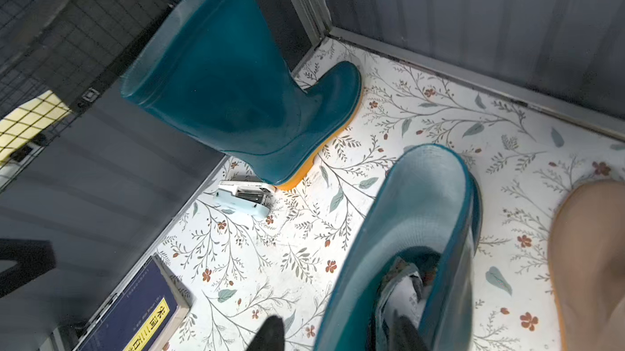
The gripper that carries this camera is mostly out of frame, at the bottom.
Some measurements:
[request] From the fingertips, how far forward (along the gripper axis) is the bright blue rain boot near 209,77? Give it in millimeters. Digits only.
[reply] 251
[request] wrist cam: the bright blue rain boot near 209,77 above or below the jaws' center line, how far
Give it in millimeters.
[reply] up: 23
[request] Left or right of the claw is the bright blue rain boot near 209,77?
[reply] left
